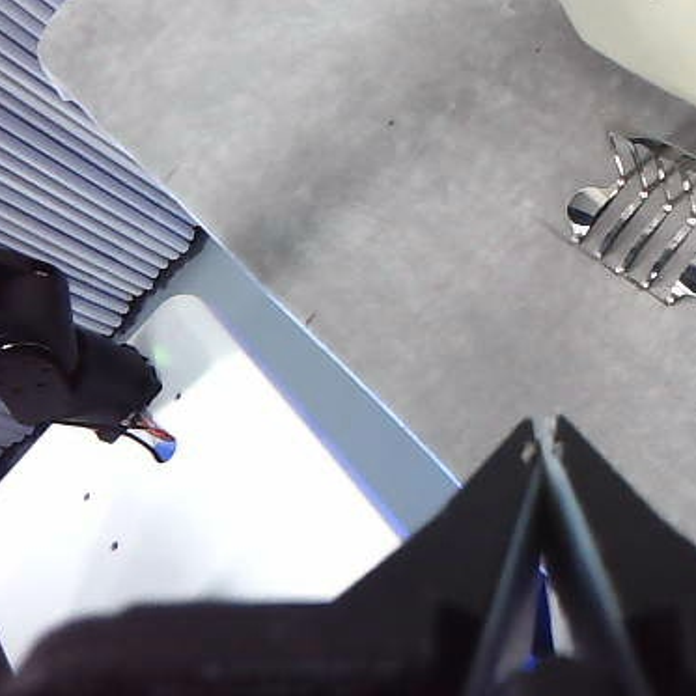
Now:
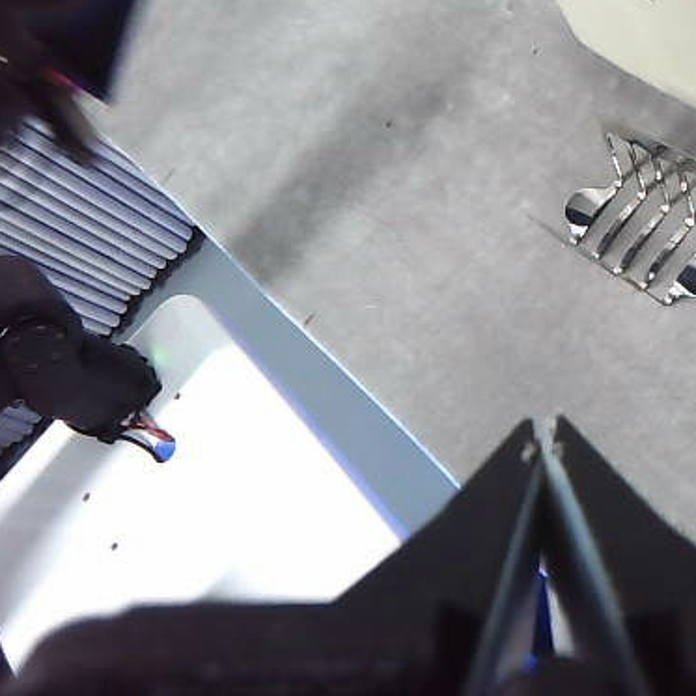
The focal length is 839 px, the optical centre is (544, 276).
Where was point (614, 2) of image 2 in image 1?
[618, 1]
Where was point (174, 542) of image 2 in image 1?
[175, 540]
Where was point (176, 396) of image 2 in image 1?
[177, 396]
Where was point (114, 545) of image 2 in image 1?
[115, 545]
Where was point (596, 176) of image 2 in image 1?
[598, 175]
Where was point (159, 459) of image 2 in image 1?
[160, 459]
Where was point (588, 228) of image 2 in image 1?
[590, 228]
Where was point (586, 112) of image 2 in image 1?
[588, 112]
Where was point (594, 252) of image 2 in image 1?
[596, 252]
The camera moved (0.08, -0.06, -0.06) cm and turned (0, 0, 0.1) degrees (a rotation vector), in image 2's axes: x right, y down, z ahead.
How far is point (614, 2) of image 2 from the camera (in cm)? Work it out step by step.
Match in image 1: (618, 1)
Lens distortion: small
Corrected for the turn = (618, 1) rotated by (0, 0, -0.1) degrees = (618, 1)
Disparity in x = 618 - 614 = 4 px, too small to triangulate
Depth ≈ 44.8 cm
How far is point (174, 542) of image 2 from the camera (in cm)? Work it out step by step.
Match in image 1: (175, 540)
Lens distortion: small
Corrected for the turn = (175, 540) rotated by (0, 0, -0.1) degrees = (175, 541)
Disparity in x = 175 - 174 = 1 px, too small to triangulate
Depth ≈ 54.8 cm
